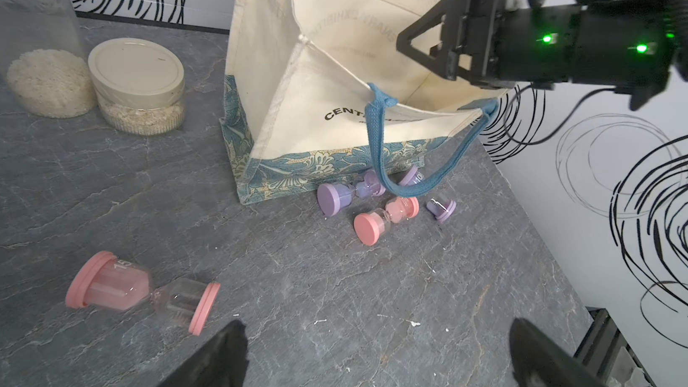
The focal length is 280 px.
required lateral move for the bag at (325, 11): Left.
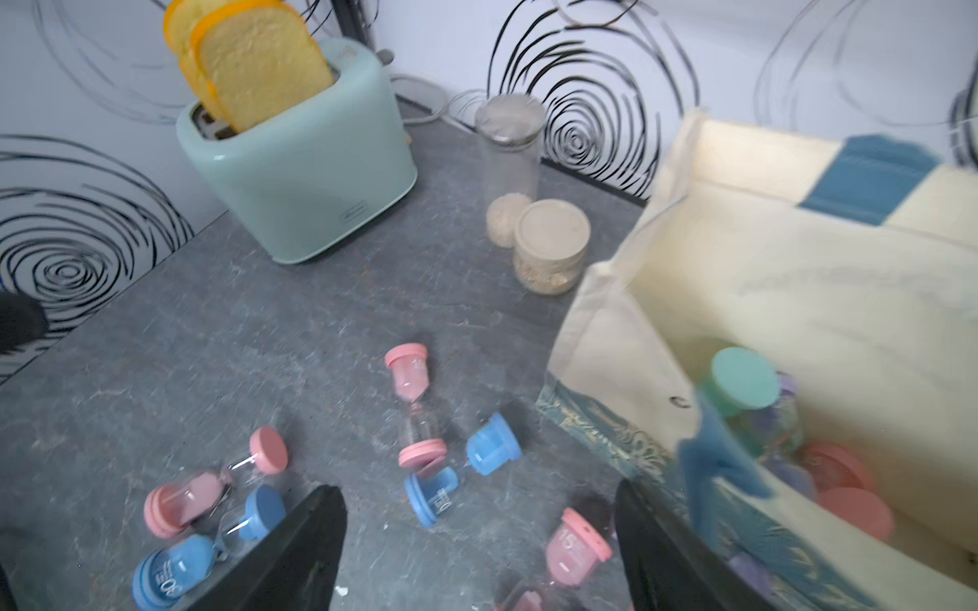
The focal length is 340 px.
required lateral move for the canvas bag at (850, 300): Right.
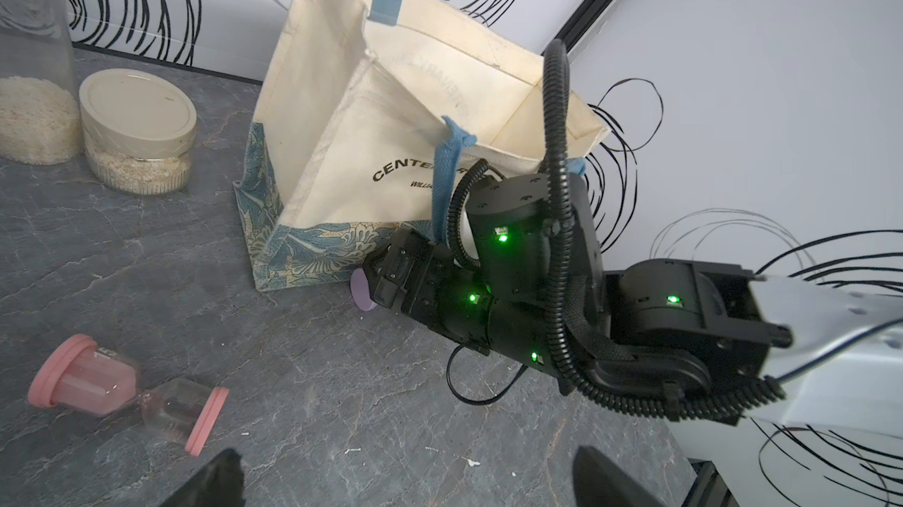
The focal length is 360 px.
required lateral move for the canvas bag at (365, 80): Left.
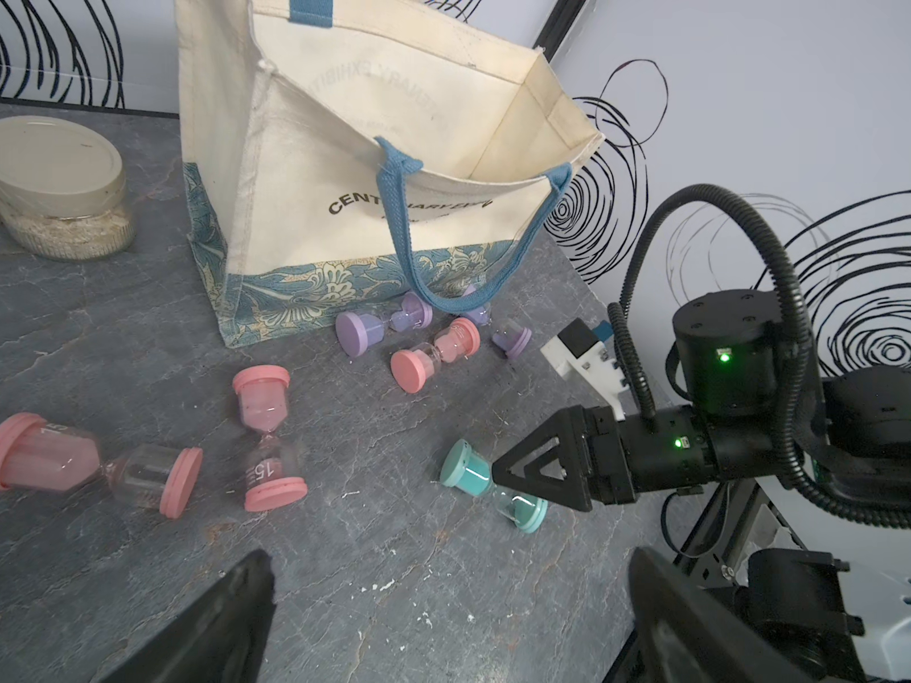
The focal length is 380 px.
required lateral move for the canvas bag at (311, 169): Left.
